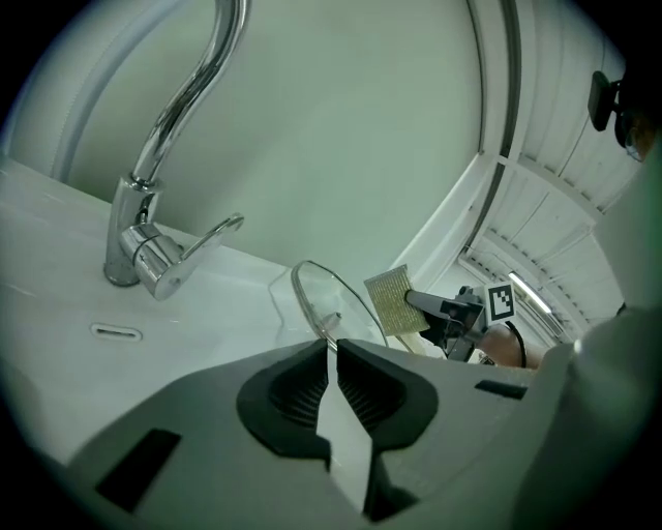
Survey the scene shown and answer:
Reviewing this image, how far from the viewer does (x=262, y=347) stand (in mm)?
216

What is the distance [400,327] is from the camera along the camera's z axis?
0.266 metres

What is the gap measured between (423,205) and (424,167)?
31.3cm

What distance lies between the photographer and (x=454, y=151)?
756 mm

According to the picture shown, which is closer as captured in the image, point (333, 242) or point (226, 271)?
point (226, 271)

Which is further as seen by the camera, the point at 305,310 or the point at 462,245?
the point at 462,245

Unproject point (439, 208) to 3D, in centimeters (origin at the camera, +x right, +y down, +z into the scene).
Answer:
(89.9, -47.1, 112.9)

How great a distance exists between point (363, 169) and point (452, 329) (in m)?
0.493

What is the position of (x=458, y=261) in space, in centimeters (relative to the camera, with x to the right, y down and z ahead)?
(303.5, -7.1, 316.3)

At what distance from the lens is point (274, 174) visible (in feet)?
1.019

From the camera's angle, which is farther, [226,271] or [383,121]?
[383,121]

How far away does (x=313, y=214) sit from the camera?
45.1 cm

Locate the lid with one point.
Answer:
[328,297]

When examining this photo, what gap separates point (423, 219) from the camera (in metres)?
1.072

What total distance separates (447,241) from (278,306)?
144.2 centimetres

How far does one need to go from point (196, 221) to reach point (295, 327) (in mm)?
297

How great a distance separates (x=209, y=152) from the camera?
20.4 centimetres

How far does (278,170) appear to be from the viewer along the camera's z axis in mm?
310
